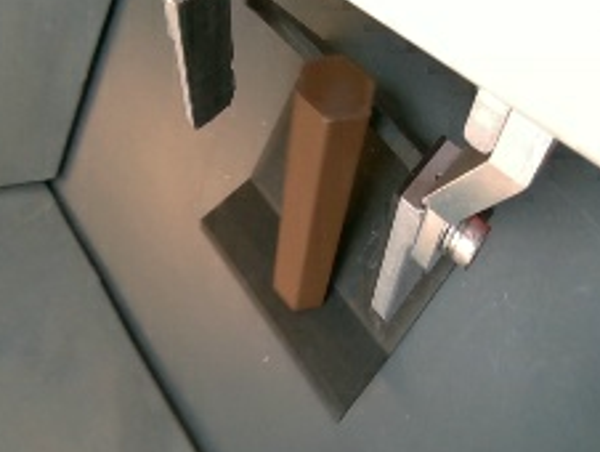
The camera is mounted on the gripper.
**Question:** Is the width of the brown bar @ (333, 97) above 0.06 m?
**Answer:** No.

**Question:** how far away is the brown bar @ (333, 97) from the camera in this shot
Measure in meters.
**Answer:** 0.156 m.

